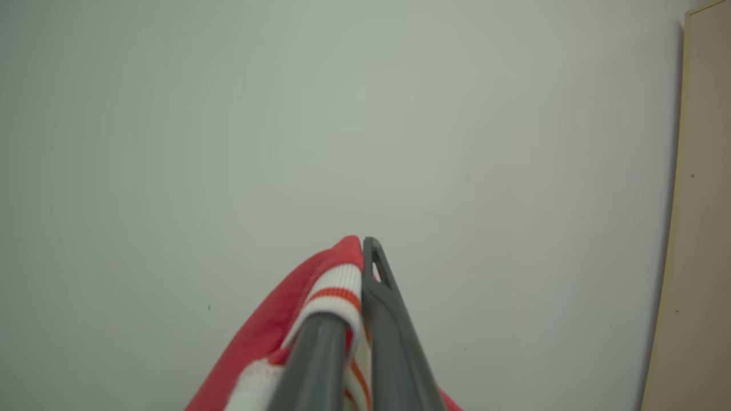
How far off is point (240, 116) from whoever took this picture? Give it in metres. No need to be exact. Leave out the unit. 0.46
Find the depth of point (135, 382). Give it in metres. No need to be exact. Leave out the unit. 0.42
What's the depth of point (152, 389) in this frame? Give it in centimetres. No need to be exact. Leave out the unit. 42
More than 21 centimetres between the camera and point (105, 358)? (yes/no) Yes
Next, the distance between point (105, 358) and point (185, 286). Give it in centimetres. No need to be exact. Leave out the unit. 15
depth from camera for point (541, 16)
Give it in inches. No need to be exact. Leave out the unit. 21
